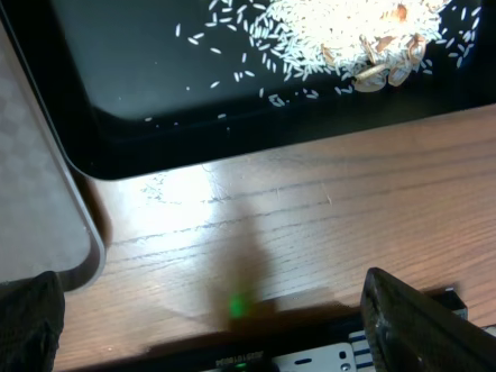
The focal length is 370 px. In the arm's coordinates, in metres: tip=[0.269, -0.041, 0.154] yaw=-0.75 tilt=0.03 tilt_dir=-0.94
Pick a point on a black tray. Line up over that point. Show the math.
Black tray: pixel (130, 59)
Going straight down, the gripper lands at: (199, 115)
Gap right in the image ≈ -0.043 m
Gap up in the image ≈ 0.038 m
Image right, in the arm's axes = (cos(yaw), sin(yaw)) = (cos(-0.75), sin(-0.75)) = (0.732, -0.682)
Image up, in the arm's axes = (-sin(yaw), cos(yaw)) = (0.682, 0.732)
Move = gap right × image right + gap up × image up = -0.043 × (0.732, -0.682) + 0.038 × (0.682, 0.732) = (-0.006, 0.057) m
Goal = tip + move = (0.269, -0.041) + (-0.006, 0.057) = (0.263, 0.016) m
Distance to move = √((-0.006)² + 0.057²) = 0.057 m
Lined up before the move (within 0.02 m)? 0.057 ≥ 0.02, so no
